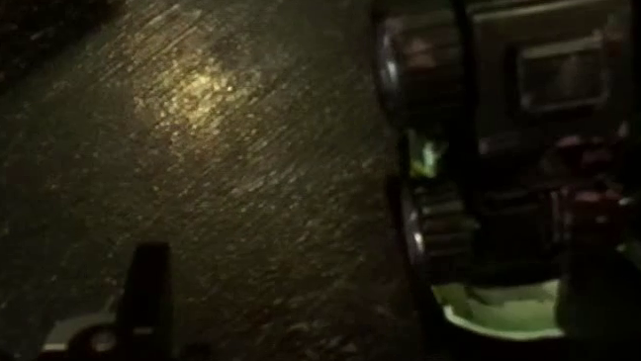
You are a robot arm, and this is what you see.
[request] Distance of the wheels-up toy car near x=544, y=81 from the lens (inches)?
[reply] 5.5 inches
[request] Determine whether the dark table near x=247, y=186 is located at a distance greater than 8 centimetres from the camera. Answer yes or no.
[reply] yes
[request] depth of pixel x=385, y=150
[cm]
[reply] 19.5 centimetres
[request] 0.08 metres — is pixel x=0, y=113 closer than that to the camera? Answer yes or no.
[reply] no
